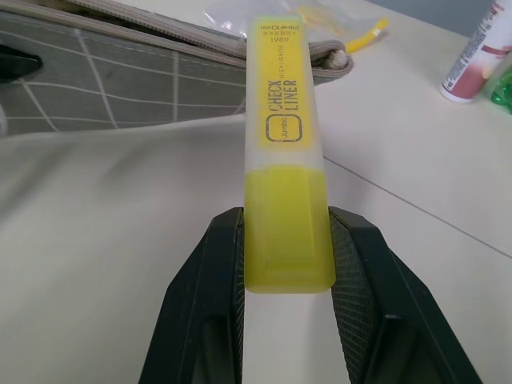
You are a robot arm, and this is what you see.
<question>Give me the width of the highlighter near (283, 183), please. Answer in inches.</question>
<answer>About 1.0 in across.</answer>
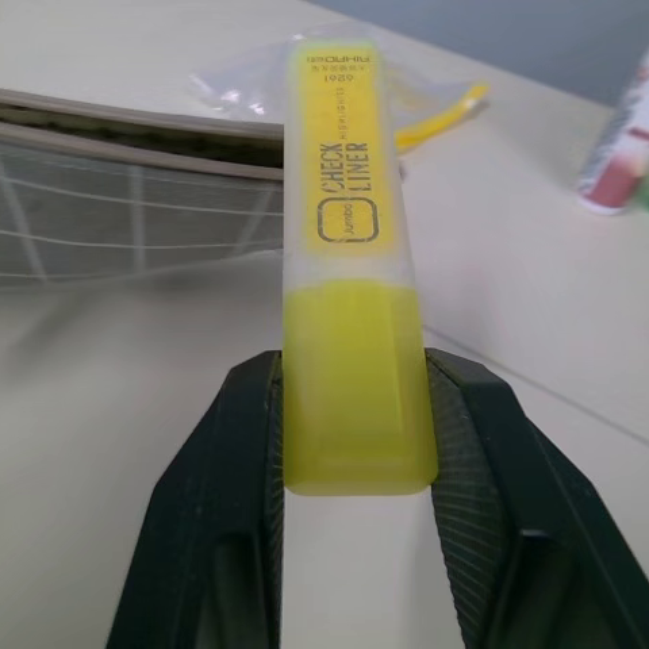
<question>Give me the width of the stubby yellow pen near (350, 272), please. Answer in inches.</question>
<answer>About 1.0 in across.</answer>
